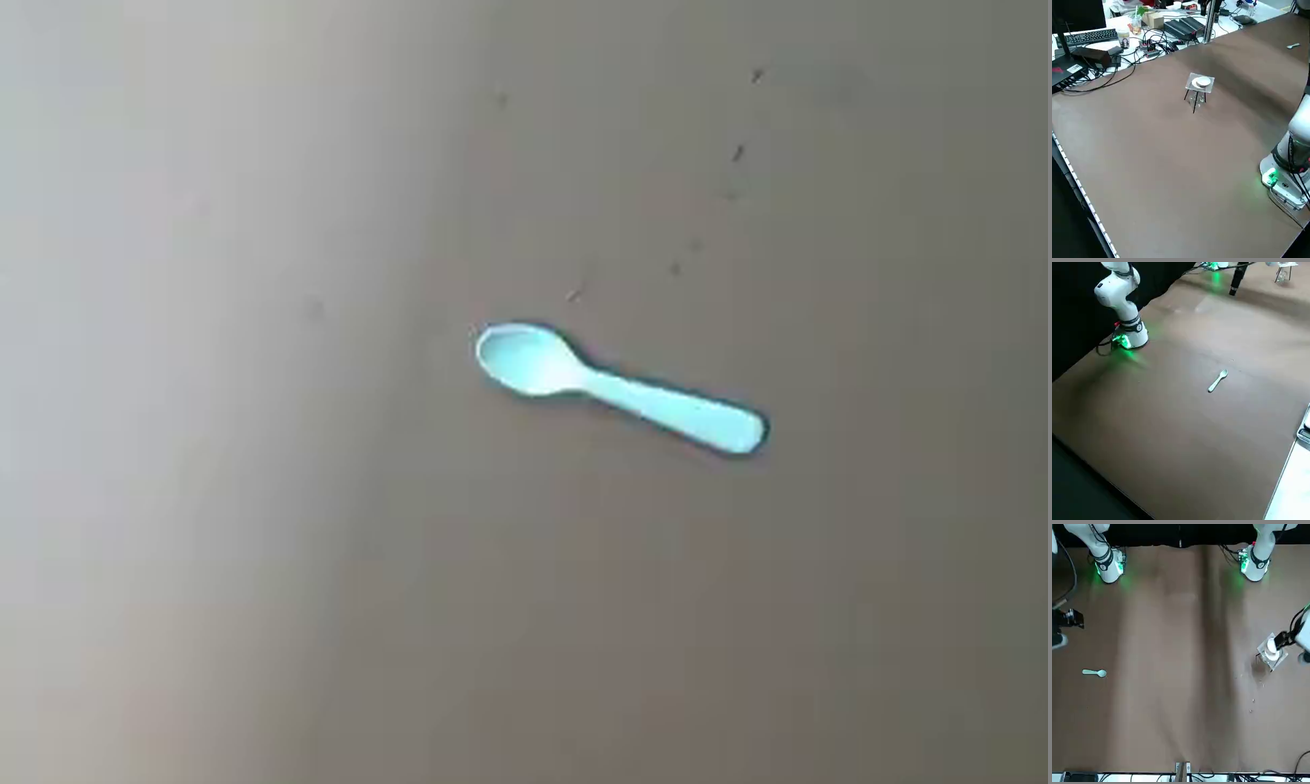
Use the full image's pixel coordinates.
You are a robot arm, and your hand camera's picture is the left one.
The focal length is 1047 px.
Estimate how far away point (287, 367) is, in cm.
54.0
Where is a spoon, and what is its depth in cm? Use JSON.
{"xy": [621, 392], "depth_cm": 53.8}
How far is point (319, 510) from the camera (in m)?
0.565
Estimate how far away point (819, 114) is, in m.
0.492
